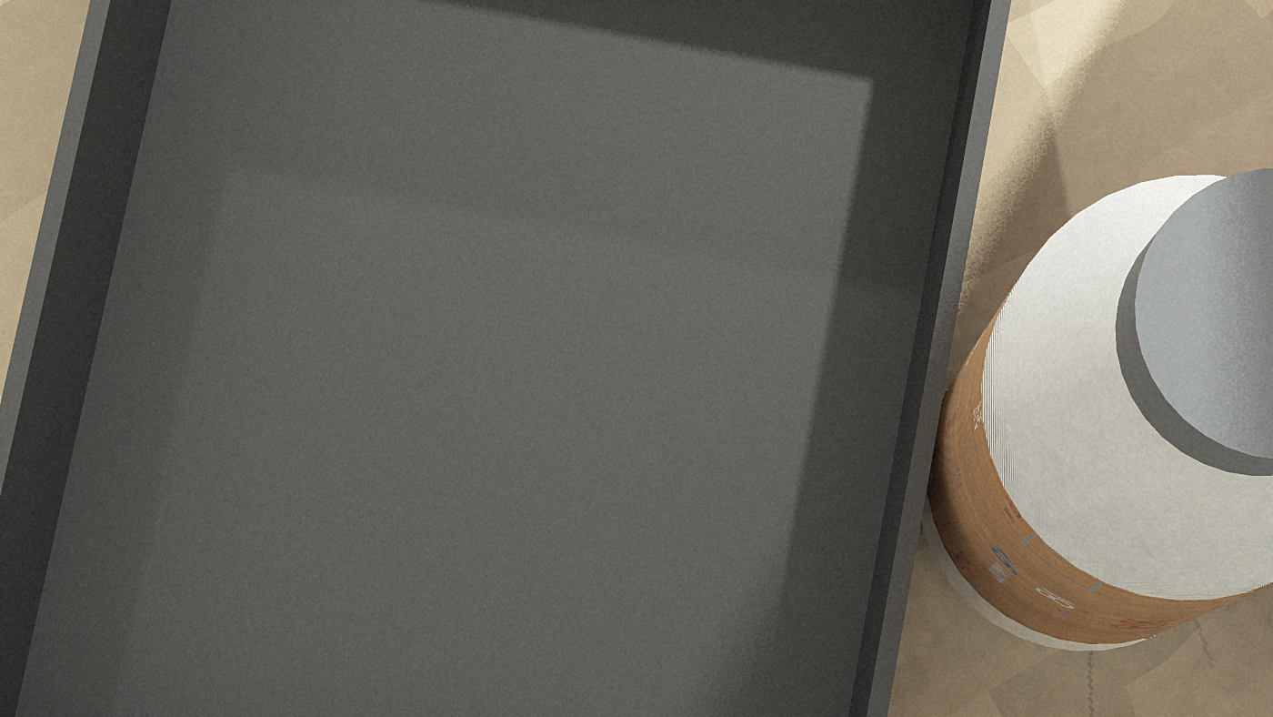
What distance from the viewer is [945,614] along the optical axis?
45.2cm

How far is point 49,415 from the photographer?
0.432 metres

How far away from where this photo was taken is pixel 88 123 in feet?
1.388

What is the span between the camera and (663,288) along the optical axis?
0.457 metres

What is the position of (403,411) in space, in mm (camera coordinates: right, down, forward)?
(-34, 8, 454)

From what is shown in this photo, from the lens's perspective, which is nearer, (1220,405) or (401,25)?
(1220,405)

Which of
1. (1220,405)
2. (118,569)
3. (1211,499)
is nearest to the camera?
(1220,405)

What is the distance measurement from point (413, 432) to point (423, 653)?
3.2 centimetres

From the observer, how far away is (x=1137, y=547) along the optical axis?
1.144 ft

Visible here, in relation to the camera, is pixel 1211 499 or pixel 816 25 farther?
pixel 816 25

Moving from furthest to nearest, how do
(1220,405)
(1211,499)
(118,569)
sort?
(118,569) > (1211,499) > (1220,405)

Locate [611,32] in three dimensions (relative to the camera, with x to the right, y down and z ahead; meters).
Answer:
(-0.004, -0.049, 0.463)

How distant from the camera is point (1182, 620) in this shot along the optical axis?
0.403 metres

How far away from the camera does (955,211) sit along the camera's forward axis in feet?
1.370

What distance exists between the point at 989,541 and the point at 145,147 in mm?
143

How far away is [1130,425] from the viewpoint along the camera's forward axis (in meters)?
0.333

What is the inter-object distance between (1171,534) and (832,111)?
0.133 m

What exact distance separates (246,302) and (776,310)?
78 millimetres

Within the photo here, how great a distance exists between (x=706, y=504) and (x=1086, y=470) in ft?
0.377

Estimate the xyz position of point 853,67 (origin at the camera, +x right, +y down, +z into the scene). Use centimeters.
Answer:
(3.2, -4.3, 46.2)

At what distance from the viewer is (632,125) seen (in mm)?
461

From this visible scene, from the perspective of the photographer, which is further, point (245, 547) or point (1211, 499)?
point (245, 547)

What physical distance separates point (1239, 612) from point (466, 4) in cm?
14.5
